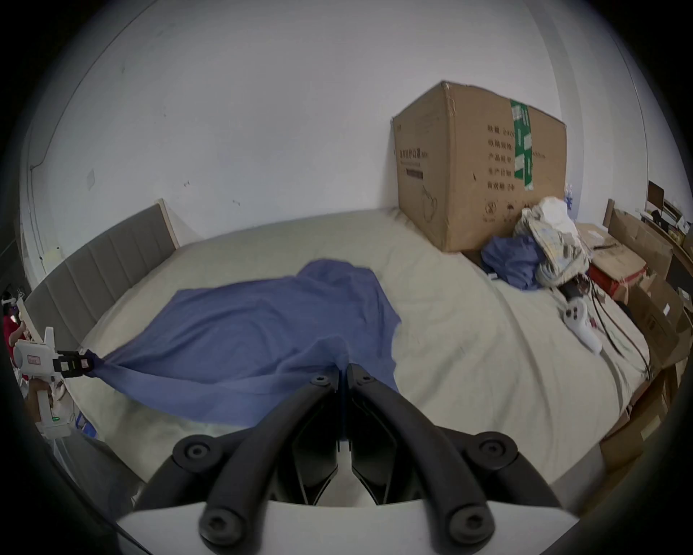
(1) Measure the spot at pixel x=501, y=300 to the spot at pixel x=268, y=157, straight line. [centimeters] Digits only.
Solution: 117.4
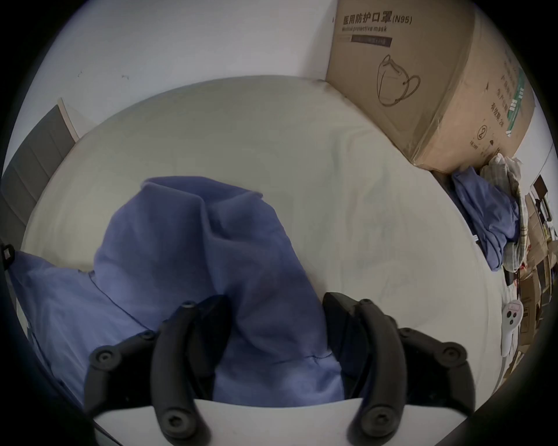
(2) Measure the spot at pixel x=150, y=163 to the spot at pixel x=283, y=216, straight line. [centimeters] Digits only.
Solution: 20.3
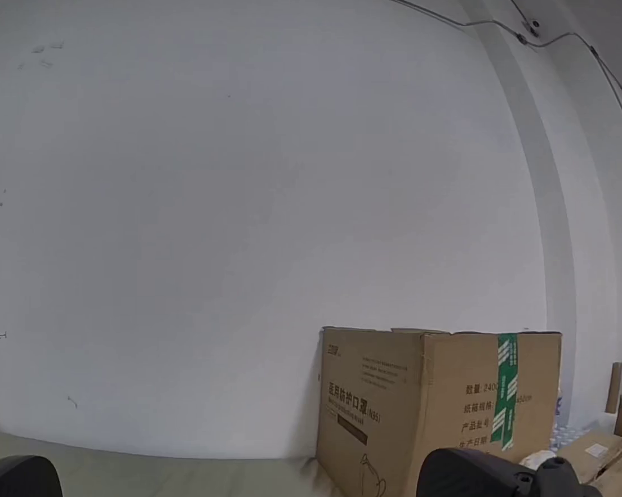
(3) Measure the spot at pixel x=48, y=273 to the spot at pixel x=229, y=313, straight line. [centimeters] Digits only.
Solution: 71.5
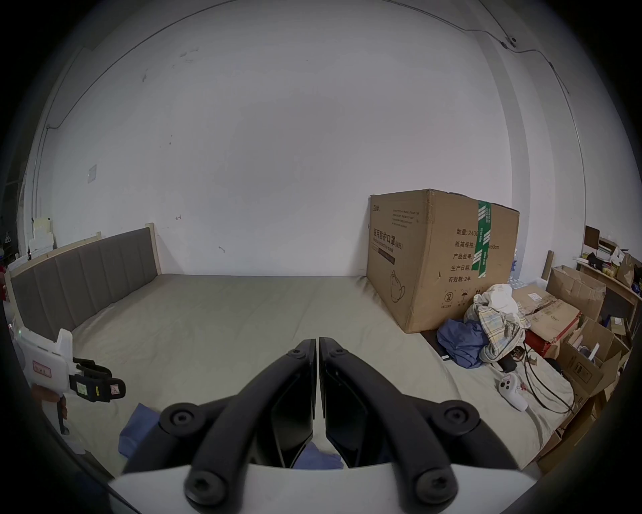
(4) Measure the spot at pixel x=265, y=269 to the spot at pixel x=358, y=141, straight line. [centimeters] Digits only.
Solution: 97.6
